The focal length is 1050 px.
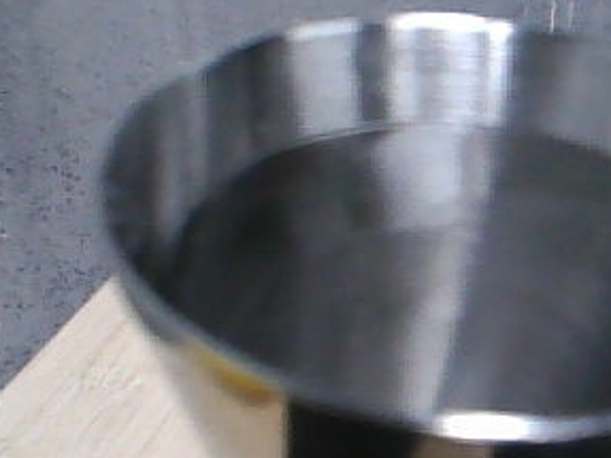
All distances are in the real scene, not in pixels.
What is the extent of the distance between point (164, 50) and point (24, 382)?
0.267 m

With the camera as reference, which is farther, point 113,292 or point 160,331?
point 113,292

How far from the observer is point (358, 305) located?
103mm

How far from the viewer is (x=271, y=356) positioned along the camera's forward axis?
0.314ft

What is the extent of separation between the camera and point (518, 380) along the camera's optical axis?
0.340 ft

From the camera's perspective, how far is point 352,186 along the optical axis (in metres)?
0.102

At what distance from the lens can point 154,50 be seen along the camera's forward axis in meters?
0.536

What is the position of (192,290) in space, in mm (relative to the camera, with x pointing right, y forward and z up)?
(-9, 89, -5)

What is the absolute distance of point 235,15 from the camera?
56.8 centimetres

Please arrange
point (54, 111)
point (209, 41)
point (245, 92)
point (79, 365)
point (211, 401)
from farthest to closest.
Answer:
point (209, 41) > point (54, 111) > point (79, 365) > point (245, 92) > point (211, 401)

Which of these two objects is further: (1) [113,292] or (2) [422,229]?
(1) [113,292]

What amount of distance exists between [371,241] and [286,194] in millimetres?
11

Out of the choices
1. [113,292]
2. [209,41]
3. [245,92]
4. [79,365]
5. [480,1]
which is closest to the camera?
[245,92]

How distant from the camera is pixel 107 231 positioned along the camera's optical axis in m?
0.074

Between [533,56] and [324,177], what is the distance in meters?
0.023

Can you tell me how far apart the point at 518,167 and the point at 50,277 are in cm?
29.9

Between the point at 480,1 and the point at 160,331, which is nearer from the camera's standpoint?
the point at 160,331

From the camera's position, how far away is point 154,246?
8.2 centimetres

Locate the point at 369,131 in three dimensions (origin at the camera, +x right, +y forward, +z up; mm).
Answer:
(6, 101, 9)

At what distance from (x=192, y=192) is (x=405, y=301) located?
27 mm

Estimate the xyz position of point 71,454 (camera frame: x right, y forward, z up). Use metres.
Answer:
(-0.060, 0.278, -0.059)

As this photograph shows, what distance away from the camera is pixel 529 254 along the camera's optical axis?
0.333ft
